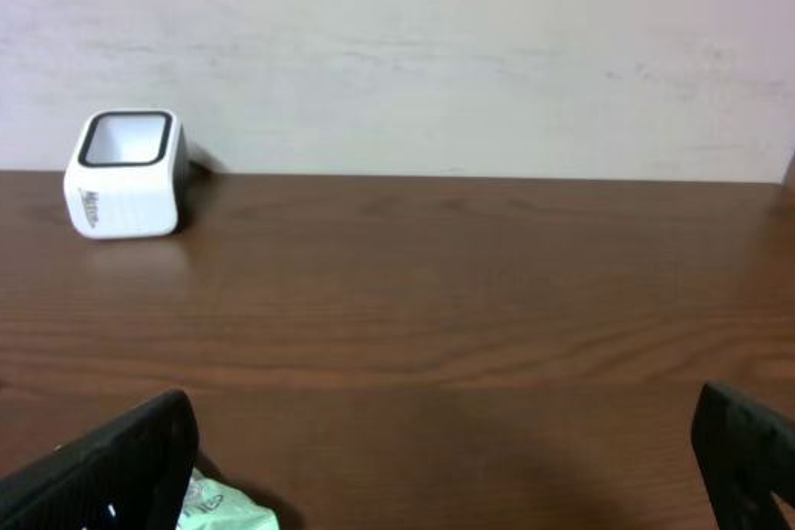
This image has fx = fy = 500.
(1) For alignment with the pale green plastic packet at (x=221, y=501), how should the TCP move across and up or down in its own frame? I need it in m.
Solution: 0.100m to the left, 0.128m down.
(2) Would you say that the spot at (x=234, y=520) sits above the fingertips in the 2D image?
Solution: No.
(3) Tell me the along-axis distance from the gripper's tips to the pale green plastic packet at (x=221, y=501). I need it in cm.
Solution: 8.7cm.
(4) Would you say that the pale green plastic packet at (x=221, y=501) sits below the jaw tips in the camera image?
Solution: Yes.
